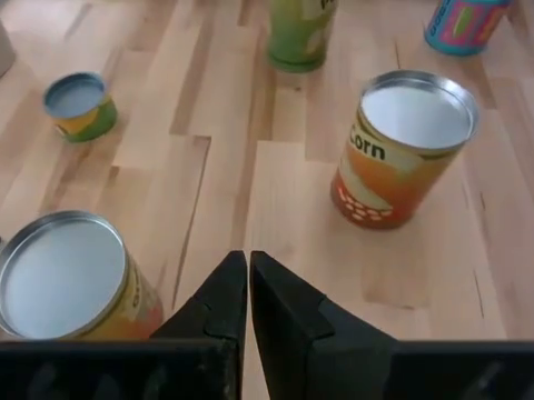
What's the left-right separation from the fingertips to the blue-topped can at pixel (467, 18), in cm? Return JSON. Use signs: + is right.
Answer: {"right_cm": 24.3}
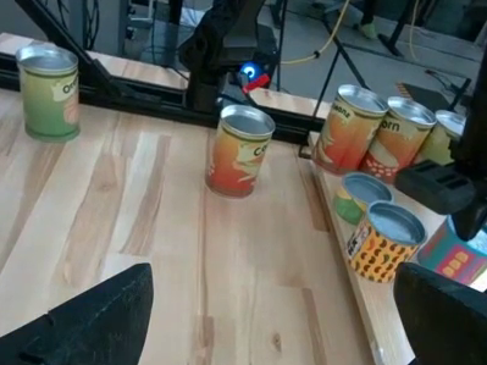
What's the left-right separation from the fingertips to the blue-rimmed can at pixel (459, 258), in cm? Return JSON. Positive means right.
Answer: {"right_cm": 20.0}
